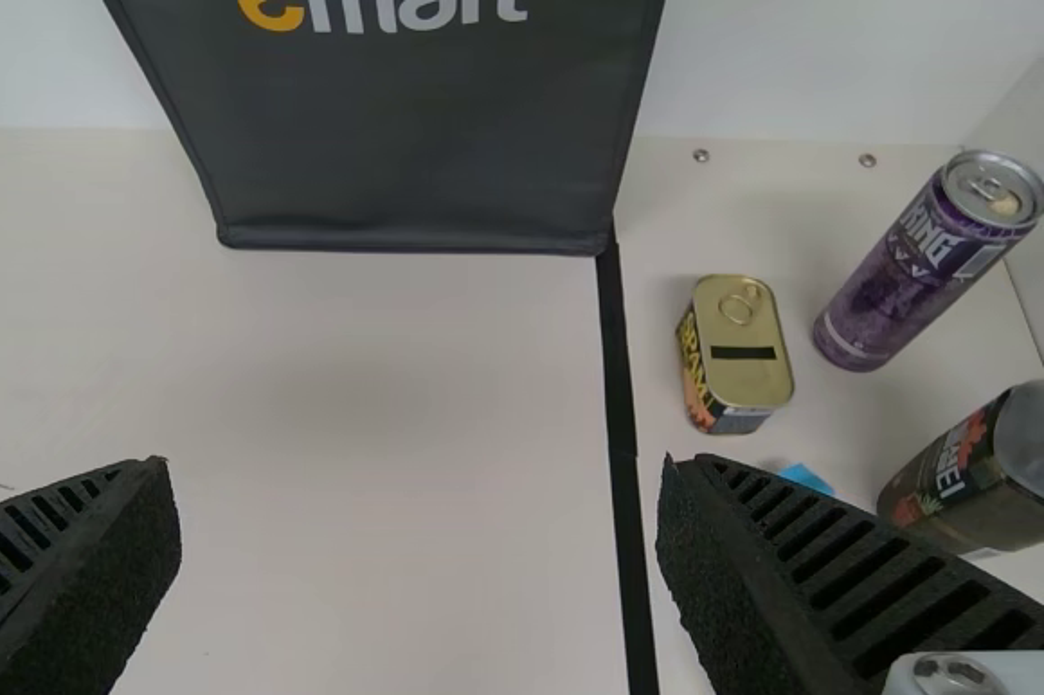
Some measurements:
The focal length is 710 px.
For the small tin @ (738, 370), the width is 64 millimeters.
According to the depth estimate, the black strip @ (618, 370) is 503 millimeters from the camera.
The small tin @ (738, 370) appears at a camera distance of 451 millimeters.
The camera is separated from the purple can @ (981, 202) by 377 millimeters.
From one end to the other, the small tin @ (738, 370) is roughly 109 millimeters.
